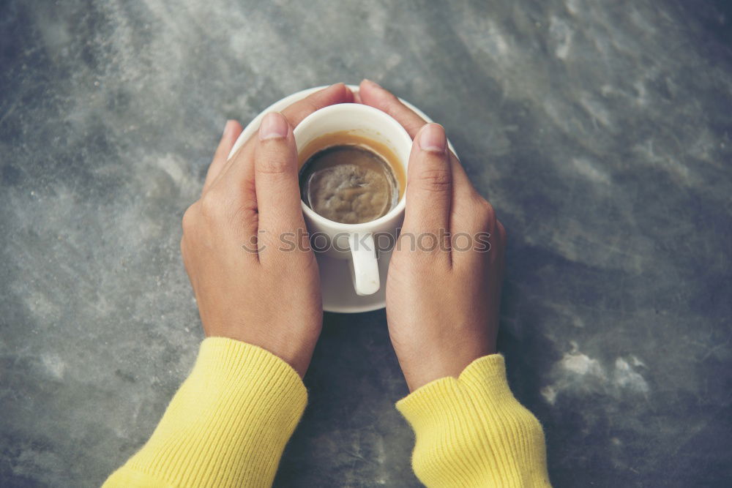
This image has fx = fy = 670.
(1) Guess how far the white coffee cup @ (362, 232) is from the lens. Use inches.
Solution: 14.0
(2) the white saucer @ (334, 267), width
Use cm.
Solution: 13.8
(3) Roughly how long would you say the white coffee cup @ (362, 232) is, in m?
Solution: 0.107
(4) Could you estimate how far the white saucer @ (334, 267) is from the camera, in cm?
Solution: 41.0
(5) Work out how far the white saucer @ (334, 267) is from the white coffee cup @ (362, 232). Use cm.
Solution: 6.0
